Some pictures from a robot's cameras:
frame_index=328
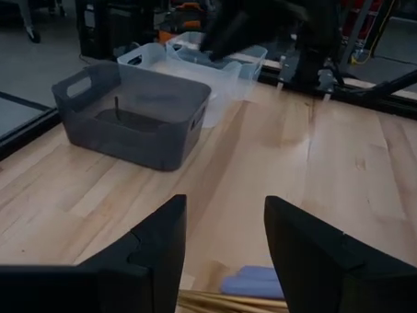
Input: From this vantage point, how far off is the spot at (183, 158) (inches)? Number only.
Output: 16.3
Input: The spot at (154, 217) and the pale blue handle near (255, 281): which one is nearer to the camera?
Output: spot at (154, 217)
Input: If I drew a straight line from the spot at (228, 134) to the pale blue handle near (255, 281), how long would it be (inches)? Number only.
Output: 10.6
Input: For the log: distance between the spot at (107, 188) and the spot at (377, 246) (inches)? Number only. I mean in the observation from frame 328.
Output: 13.0
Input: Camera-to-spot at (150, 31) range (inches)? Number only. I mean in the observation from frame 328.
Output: 113.0
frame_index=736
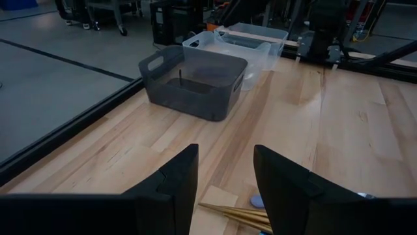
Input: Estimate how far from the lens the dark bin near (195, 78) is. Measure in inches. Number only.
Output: 20.6
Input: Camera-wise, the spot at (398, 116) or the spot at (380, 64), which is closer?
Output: spot at (398, 116)
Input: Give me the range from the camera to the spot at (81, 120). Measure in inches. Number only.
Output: 14.7
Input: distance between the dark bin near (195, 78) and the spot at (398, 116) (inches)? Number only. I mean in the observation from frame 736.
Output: 18.0
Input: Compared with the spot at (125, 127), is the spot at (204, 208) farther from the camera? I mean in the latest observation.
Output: No
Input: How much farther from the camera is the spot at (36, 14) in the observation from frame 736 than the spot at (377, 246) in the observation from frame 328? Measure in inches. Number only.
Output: 146.9
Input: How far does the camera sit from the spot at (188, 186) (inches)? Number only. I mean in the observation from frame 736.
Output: 3.0
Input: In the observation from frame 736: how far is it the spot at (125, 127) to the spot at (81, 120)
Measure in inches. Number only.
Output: 3.0
